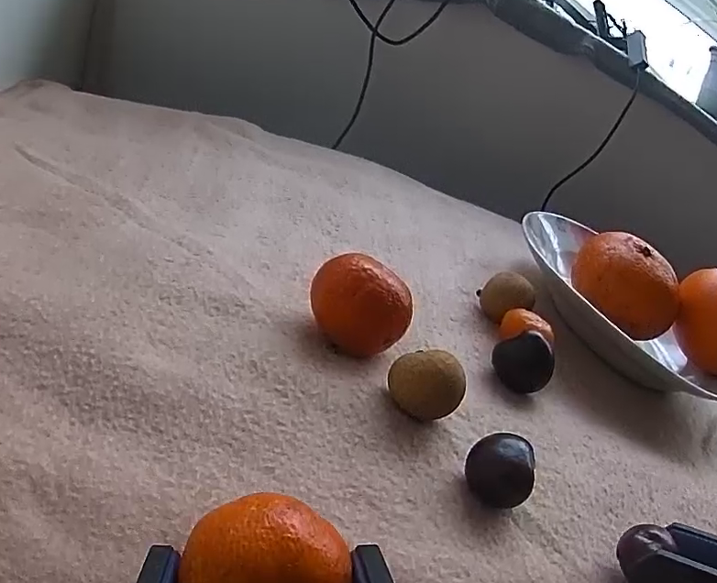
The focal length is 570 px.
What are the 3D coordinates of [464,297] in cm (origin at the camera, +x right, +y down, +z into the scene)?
(5.6, 0.2, 29.6)

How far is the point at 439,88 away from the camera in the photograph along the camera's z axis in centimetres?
53.7

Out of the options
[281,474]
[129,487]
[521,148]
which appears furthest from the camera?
[521,148]

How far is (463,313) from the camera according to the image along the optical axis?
28.1 centimetres

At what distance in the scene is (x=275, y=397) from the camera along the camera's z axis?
0.177 meters

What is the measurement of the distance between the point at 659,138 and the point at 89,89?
62.1cm

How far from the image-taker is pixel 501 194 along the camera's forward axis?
0.598 meters

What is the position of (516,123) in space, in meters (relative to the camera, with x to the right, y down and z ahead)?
(0.168, -0.180, 0.559)

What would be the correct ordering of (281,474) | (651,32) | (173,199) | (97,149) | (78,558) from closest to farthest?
(78,558) < (281,474) < (173,199) < (97,149) < (651,32)

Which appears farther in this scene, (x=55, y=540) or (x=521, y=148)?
(x=521, y=148)

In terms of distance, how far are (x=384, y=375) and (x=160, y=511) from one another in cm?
10.7

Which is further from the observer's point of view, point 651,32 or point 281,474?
point 651,32

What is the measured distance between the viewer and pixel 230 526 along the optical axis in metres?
0.097

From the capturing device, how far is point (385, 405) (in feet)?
0.634

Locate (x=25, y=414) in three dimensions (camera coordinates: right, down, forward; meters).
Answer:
(-0.091, 0.031, 0.132)

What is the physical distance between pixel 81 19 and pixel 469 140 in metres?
0.400

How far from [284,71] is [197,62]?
8.5 cm

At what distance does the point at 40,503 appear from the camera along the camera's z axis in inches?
4.40

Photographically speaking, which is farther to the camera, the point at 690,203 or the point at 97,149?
the point at 690,203

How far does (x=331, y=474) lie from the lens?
159 millimetres

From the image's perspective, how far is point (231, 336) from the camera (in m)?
0.194

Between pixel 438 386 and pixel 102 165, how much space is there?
0.713 ft

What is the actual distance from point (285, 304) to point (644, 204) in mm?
550
